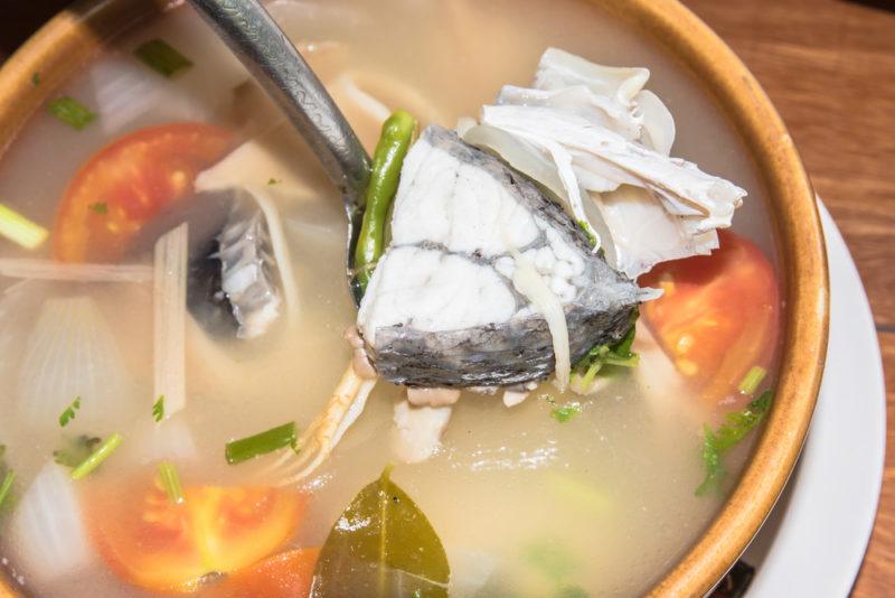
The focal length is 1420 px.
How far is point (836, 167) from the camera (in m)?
0.454
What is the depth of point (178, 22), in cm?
41.3
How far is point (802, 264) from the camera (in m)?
0.345
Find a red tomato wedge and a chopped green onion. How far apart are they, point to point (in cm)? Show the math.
Red tomato wedge: pixel (189, 532), depth ~ 34.3 cm
Chopped green onion: pixel (261, 444), depth ~ 35.0 cm
Difference across the image ~ 2.6 cm
Depth difference = 35.0 - 34.3 = 0.7 cm
Total distance = sqrt(difference across the image**2 + depth difference**2) = sqrt(2.6**2 + 0.7**2) = 2.7 cm
